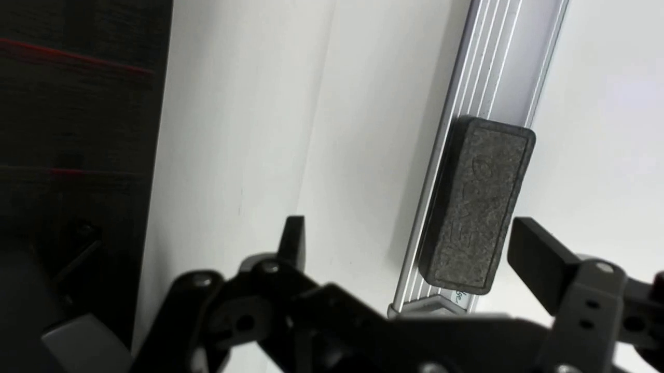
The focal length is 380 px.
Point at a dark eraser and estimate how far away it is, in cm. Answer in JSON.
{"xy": [487, 151], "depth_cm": 25.8}
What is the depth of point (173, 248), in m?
0.91
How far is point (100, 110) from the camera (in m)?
0.99
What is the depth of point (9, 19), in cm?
84.5
